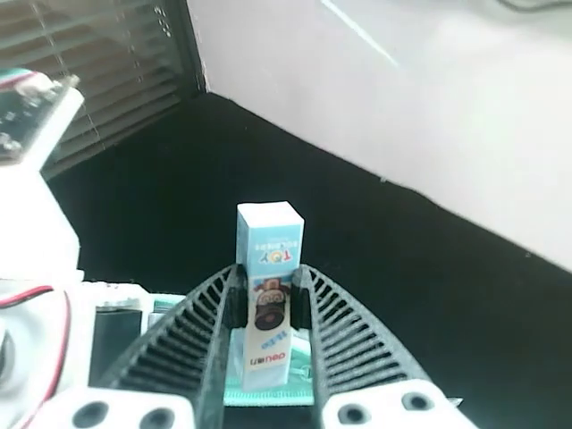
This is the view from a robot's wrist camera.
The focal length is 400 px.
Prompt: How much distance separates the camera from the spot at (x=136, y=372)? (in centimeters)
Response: 8.7 centimeters

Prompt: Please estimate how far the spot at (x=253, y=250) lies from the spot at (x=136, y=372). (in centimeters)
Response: 5.3 centimeters

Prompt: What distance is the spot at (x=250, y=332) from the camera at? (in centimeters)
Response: 14.1 centimeters

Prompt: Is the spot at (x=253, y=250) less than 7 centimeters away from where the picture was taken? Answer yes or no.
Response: No

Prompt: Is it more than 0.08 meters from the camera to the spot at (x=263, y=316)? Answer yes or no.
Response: Yes

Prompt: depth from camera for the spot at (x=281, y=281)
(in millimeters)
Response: 137 millimeters

